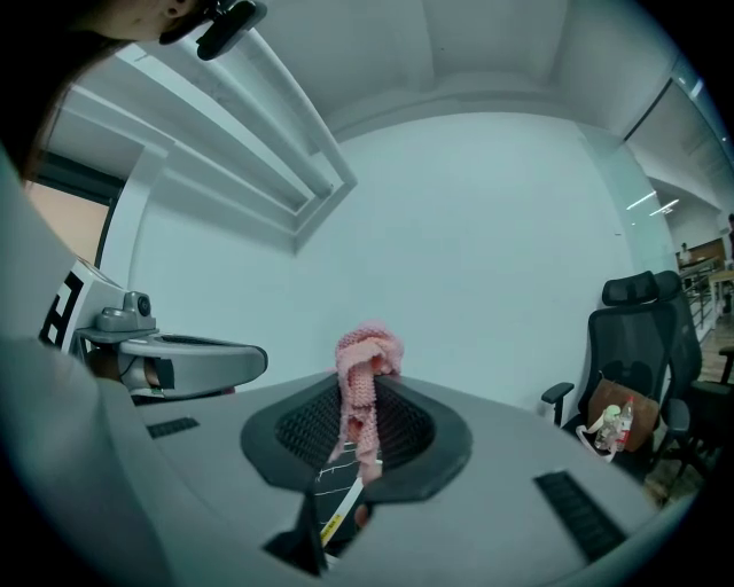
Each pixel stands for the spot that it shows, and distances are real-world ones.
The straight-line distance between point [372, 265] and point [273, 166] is ninety-two centimetres.
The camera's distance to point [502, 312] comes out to seventy-five centimetres.
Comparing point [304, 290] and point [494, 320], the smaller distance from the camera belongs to point [494, 320].
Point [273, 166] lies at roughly ninety-two centimetres from the camera.
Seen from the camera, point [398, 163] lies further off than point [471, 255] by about twenty centimetres.
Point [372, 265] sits one hundred one centimetres from the camera.
